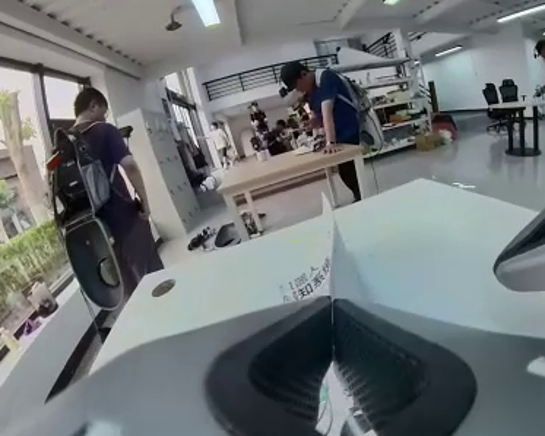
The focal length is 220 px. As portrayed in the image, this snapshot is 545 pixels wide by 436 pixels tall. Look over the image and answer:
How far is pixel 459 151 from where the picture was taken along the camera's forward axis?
2680 mm

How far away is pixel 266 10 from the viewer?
251.4 centimetres

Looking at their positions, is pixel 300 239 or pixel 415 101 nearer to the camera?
pixel 300 239

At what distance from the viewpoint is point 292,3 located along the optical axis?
7.825ft

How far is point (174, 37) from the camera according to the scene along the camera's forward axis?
269.8 cm

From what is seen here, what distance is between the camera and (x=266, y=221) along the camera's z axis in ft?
9.258

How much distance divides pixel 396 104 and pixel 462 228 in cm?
415.7

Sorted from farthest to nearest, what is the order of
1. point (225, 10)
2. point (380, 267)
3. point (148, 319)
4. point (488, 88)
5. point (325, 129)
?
point (488, 88) → point (225, 10) → point (325, 129) → point (148, 319) → point (380, 267)

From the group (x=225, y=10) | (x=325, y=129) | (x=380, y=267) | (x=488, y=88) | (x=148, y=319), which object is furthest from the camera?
(x=488, y=88)

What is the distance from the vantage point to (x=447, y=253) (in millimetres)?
263

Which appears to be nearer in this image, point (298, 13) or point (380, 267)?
point (380, 267)

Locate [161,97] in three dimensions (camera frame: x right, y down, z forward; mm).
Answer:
(-2536, -2512, 4313)

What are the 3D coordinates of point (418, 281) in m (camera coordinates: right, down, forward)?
(0.188, 0.091, 0.247)

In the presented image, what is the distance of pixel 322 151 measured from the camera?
1575 millimetres

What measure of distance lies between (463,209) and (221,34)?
4.235 meters

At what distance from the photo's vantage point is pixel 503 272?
0.326 feet

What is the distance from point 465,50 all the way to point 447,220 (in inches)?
264.74

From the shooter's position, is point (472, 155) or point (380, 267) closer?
point (380, 267)

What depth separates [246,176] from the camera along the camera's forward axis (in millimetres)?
1574

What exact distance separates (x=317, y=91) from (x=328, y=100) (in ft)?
0.410

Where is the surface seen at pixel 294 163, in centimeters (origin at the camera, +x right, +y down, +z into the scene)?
(14.6, -38.4, 150.4)

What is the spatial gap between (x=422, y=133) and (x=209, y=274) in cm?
450.7

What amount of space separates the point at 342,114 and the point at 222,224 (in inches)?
85.79
